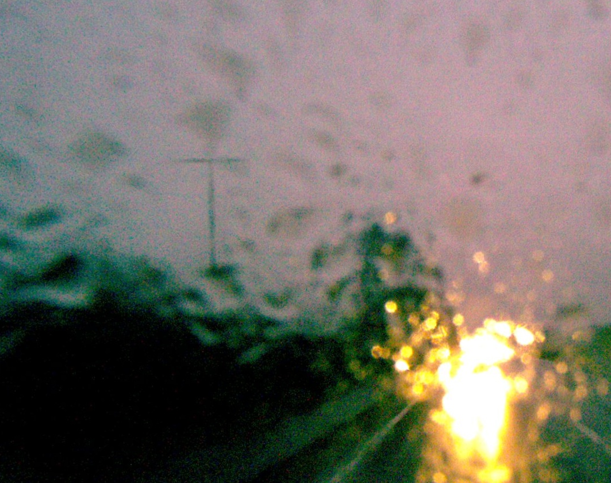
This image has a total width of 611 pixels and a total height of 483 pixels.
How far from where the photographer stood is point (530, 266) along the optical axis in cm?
238

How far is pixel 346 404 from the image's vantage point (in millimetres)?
16051

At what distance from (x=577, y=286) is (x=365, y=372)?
28.7 metres

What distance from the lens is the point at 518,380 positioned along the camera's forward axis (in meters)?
18.9

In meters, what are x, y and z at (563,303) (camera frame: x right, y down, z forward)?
(1.12, 0.24, 2.13)

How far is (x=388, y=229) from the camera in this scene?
65.9 meters

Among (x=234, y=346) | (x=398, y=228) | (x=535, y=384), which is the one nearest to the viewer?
(x=234, y=346)

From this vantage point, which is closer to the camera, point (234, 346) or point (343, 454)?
point (343, 454)

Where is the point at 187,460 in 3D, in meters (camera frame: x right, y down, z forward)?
(-1.95, 3.73, 9.49)

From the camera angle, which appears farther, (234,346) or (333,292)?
(333,292)

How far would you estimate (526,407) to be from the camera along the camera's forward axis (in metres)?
11.4

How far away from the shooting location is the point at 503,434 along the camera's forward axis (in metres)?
8.23

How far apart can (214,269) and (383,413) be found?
32.1 meters

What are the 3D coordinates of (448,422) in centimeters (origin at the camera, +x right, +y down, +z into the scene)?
(283, 363, 1010)

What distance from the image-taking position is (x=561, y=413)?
1002cm

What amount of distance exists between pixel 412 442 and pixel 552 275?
6.84 meters

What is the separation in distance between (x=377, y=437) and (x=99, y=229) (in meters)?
40.0

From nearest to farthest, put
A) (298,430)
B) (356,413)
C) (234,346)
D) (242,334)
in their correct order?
(298,430) → (356,413) → (242,334) → (234,346)

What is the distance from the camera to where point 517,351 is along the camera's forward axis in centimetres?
6641

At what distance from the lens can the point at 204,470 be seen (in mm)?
8445

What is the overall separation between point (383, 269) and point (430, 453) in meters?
51.9

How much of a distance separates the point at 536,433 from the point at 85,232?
42.2 metres
